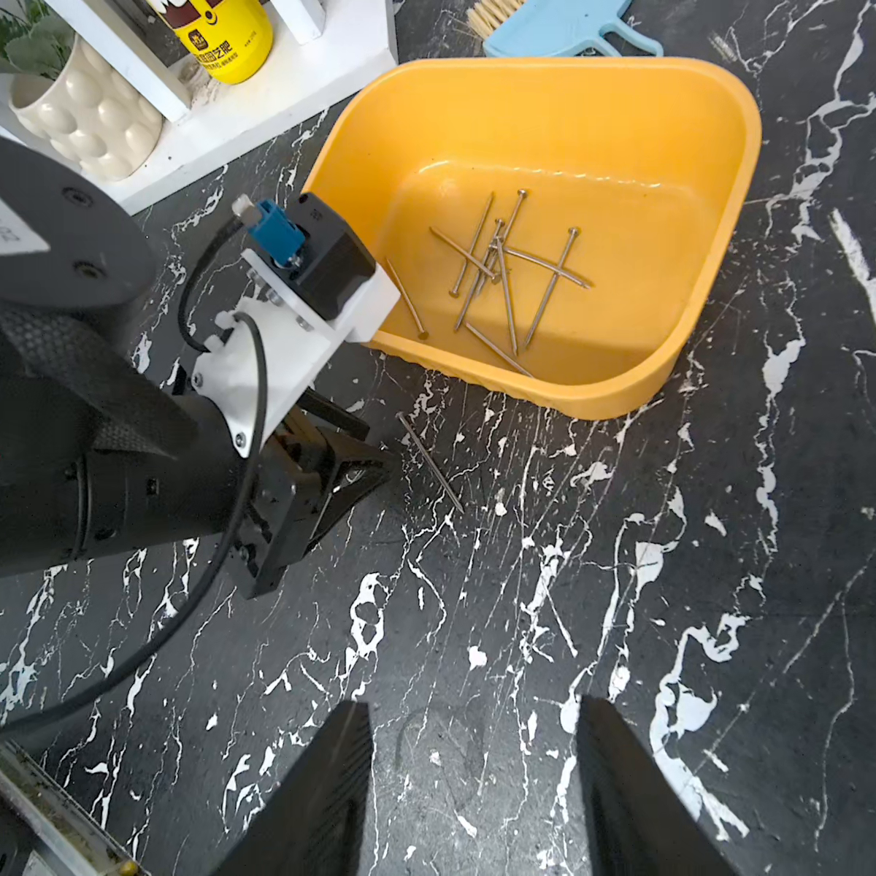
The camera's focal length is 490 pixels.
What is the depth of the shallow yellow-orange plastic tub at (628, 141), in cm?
24.7
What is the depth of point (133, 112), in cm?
46.3
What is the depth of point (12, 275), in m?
0.114
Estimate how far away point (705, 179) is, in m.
0.260
